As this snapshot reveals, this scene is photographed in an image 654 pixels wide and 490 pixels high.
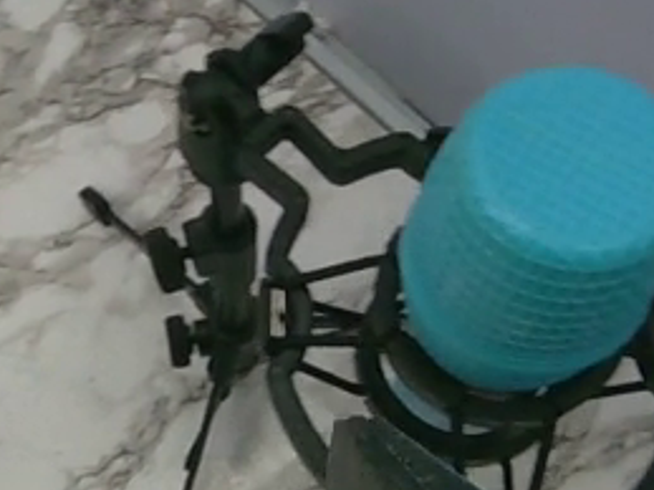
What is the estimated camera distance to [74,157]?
494 millimetres

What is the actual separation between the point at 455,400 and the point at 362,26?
0.363m

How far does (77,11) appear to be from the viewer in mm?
529

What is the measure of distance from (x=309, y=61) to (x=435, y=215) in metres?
0.369

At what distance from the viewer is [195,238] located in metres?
0.313

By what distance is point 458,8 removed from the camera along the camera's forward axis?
0.480 m

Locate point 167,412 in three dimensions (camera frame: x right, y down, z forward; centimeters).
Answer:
(-7.3, 7.7, 44.7)

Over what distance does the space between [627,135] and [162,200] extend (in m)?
0.348

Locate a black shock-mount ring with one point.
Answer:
[491,425]

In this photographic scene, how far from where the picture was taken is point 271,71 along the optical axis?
249mm

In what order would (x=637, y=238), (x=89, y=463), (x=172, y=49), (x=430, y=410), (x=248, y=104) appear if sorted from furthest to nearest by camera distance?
1. (x=172, y=49)
2. (x=89, y=463)
3. (x=248, y=104)
4. (x=430, y=410)
5. (x=637, y=238)

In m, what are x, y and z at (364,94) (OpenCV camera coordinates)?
(0.018, -0.077, 0.528)

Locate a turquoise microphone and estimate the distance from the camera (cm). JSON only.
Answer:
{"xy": [546, 223], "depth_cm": 16.1}

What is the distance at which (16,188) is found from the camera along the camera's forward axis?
48.6 cm

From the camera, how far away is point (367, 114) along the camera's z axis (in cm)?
52.1

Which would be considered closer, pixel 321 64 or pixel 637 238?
pixel 637 238

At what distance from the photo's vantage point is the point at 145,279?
18.57 inches

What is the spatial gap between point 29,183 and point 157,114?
7.5 cm

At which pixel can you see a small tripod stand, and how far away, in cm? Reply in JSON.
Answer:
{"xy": [218, 274], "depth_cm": 33.6}

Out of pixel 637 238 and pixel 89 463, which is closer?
pixel 637 238
